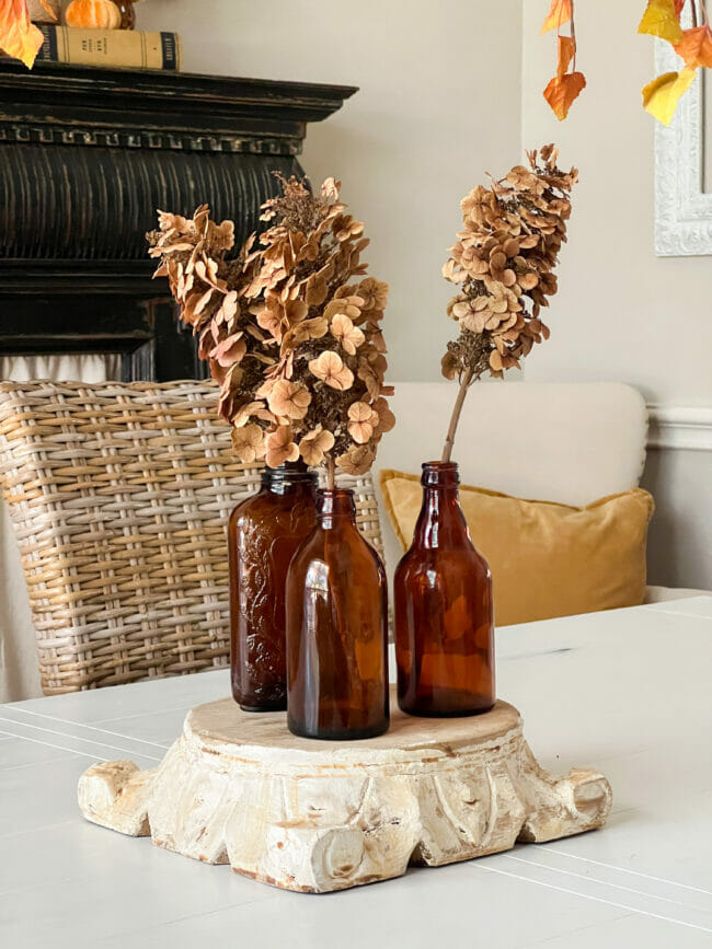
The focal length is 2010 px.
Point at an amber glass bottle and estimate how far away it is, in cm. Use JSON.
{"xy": [444, 609], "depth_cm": 157.7}
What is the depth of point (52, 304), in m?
3.015
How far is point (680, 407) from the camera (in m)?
3.383
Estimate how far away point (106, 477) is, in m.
2.244
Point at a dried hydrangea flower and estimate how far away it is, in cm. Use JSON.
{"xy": [505, 272], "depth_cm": 153.4}
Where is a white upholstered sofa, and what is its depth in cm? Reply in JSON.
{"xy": [525, 443], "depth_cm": 320.6}
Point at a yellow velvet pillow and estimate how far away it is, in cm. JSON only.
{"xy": [543, 547], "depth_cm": 299.9}
